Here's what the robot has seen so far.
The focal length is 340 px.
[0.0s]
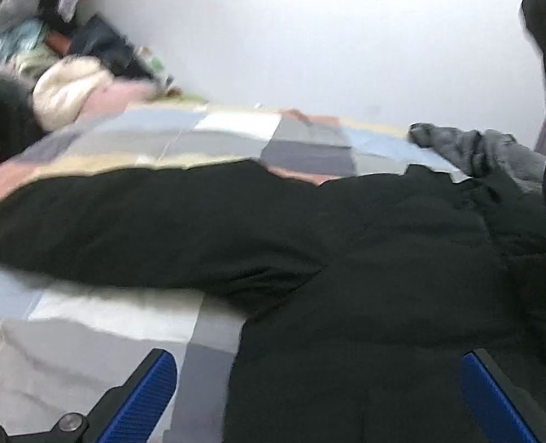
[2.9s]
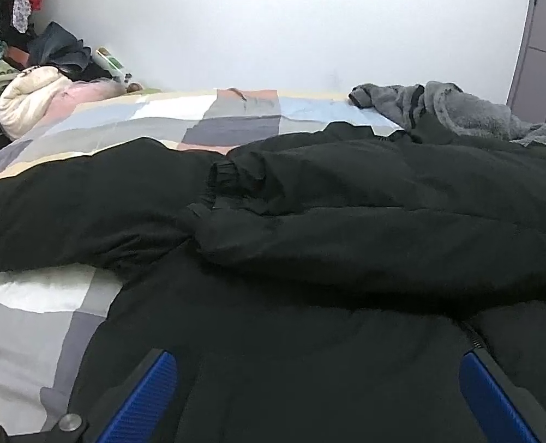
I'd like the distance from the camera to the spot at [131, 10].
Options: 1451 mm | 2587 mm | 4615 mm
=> 1451 mm
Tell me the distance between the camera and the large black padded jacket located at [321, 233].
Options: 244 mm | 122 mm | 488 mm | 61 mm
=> 244 mm
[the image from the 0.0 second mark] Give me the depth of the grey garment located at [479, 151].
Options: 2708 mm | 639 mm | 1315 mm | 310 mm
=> 639 mm
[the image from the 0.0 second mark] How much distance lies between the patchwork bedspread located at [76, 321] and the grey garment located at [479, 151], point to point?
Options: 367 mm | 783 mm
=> 783 mm
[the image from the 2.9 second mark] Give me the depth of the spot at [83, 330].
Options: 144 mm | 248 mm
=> 248 mm
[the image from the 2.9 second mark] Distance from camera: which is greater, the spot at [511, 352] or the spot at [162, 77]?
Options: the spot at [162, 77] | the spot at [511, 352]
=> the spot at [162, 77]
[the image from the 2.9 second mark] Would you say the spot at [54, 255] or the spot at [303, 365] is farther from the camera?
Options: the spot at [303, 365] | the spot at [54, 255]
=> the spot at [54, 255]
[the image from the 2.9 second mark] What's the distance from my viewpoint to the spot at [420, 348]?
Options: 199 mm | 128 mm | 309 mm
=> 199 mm
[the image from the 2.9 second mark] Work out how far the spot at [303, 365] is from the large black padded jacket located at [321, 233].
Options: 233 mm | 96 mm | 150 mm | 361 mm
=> 96 mm
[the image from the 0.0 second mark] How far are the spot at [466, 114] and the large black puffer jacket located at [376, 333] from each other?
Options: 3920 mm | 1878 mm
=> 1878 mm
